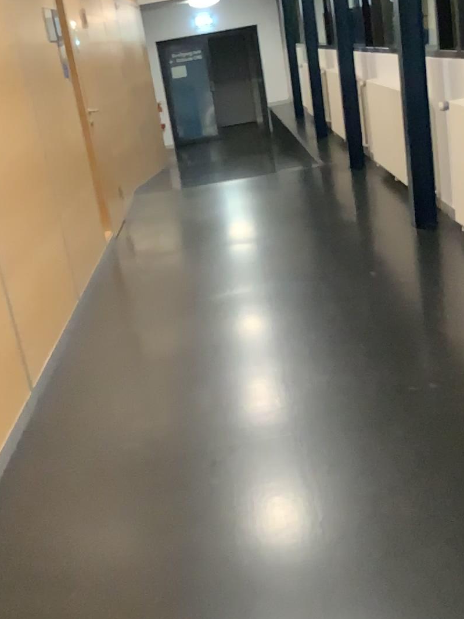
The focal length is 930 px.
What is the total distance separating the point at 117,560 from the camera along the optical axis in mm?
2776

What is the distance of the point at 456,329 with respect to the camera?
168 inches

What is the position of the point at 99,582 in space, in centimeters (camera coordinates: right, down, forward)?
(-39, 79, 267)

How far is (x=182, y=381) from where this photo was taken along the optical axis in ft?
13.9

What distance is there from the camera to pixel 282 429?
352 centimetres

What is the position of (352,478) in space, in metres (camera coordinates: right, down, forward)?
(0.40, 0.55, 3.04)

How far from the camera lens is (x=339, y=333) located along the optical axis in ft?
14.7

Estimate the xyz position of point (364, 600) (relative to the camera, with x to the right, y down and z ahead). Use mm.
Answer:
(348, 756, 2376)

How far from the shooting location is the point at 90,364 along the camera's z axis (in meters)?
4.68

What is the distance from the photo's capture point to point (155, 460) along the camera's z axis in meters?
3.45

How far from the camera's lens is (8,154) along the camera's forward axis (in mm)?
4758

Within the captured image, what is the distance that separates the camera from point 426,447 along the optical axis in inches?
125
